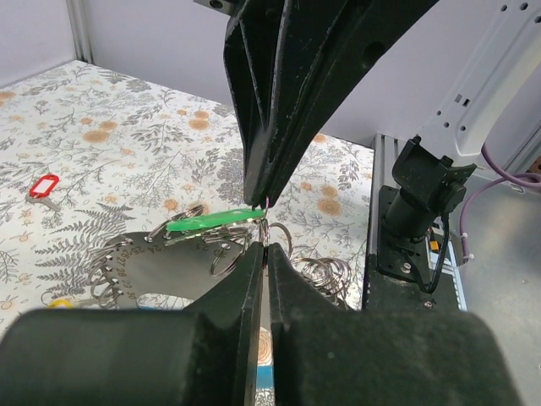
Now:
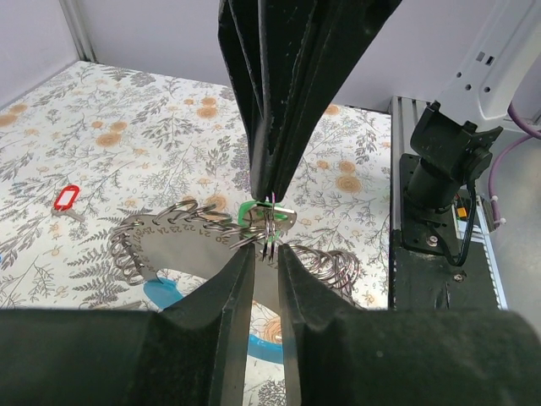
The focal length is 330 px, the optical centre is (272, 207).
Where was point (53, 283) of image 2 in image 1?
[16, 269]
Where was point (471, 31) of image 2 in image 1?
[451, 84]
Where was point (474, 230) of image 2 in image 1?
[445, 263]
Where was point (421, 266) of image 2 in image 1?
[394, 291]
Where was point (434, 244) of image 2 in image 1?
[408, 270]
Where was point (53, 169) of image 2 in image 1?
[34, 157]
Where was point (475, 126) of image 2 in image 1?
[451, 161]
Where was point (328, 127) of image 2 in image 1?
[314, 153]
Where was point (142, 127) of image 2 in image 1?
[132, 129]
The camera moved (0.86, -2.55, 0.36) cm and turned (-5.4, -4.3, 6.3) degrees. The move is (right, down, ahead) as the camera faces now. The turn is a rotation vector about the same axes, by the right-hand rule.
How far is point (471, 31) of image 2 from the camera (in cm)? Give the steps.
In image 1: (451, 84)
Lens distortion: small
Without the rotation = (451, 84) rotated by (5.4, 4.3, -6.3) degrees = (476, 18)
Shift in y = 18 − 31 = -13 px
Pixels from centre = 18 − 207 = -189 px
Depth = (focal length × move down − pixels from centre × move ahead) / shift = (330 × (-2.55) − (-189) × 0.36) / (-13) = (-841.5 − (-68.04)) / (-13) = -773.46 / (-13) = 59.5 cm
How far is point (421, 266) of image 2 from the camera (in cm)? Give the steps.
In image 1: (394, 291)
Lens distortion: small
Without the rotation = (394, 291) rotated by (5.4, 4.3, -6.3) degrees = (428, 245)
Shift in y = 245 − 266 = -21 px
Pixels from centre = 245 − 207 = 38 px
Depth = (focal length × move down − pixels from centre × move ahead) / shift = (330 × (-2.55) − 38 × 0.36) / (-21) = (-841.5 − 13.68) / (-21) = -855.18 / (-21) = 40.7 cm
